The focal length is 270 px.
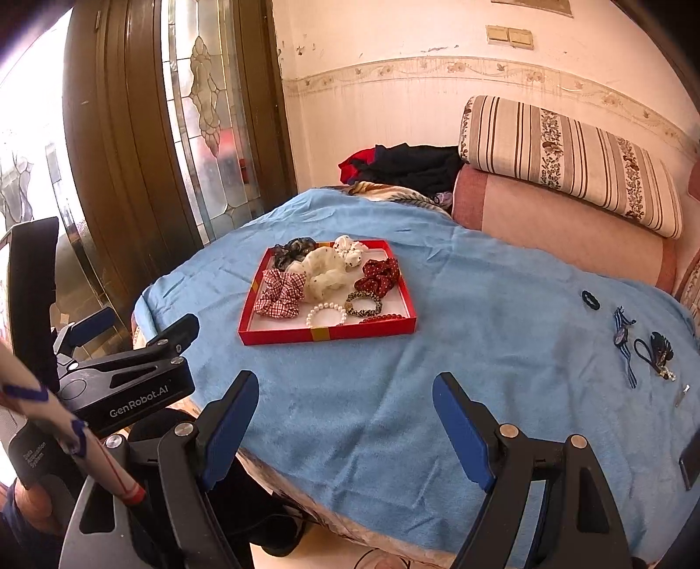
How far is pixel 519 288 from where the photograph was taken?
0.457 metres

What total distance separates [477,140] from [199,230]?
3.473 feet

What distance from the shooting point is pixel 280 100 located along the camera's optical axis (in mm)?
1001

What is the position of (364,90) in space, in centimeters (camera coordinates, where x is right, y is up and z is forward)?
(8.1, 90.6, 88.8)

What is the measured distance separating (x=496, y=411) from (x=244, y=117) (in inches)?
51.92

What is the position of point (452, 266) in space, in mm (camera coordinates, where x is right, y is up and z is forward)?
(223, 74, 528)

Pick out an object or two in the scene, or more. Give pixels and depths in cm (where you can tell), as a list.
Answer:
- red tray [324,335]: 38.1 cm
- black hair tie [591,299]
- pearl bracelet [326,313]
- blue striped watch [624,339]
- striped cushion [569,158]
- round table [503,350]: 34.7 cm

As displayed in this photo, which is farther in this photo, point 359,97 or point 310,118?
point 310,118

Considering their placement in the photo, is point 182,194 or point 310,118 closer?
point 182,194

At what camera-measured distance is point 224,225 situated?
107.4 centimetres

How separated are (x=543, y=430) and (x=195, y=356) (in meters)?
0.510

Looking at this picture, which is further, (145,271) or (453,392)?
(145,271)

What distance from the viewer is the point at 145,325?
0.455 m

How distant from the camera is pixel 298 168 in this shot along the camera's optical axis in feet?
4.176

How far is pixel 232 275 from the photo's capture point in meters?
0.547

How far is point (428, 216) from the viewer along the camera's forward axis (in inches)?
28.31

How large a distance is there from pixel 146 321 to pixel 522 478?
62.3 cm

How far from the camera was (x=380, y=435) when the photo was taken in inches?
10.60
